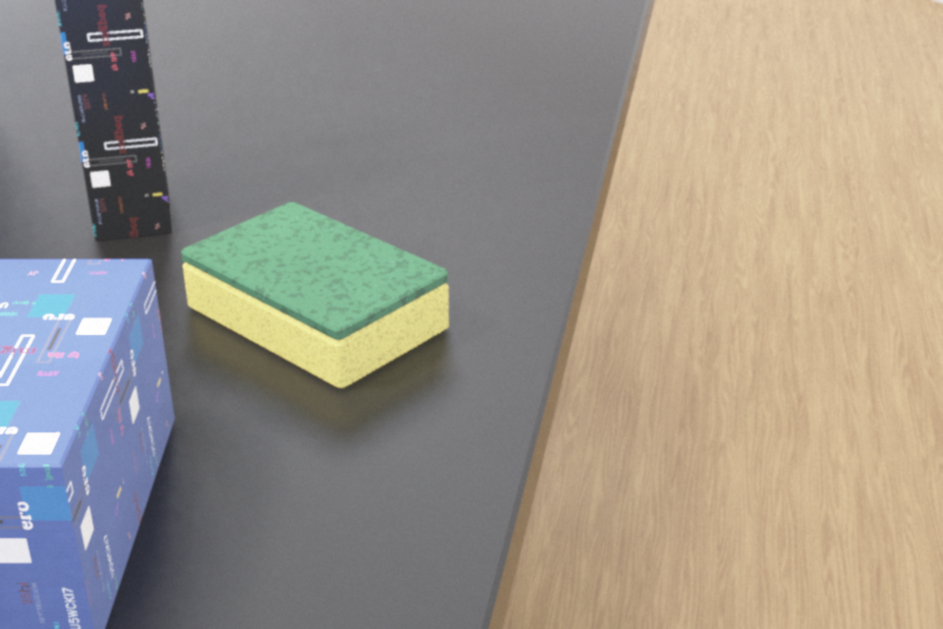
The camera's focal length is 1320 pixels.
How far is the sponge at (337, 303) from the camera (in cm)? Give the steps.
Physical span ≈ 11.1 cm
Opposite edges: (198, 242), (422, 341)
Apparent span = √((422 − 198)² + (341 − 242)²) = 245 px
Distance = focal length × physical span ÷ apparent span = 1320 × 11.1 ÷ 245 = 59.8 cm
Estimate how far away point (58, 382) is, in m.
0.413
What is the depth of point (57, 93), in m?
0.820
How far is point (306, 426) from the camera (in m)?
0.517
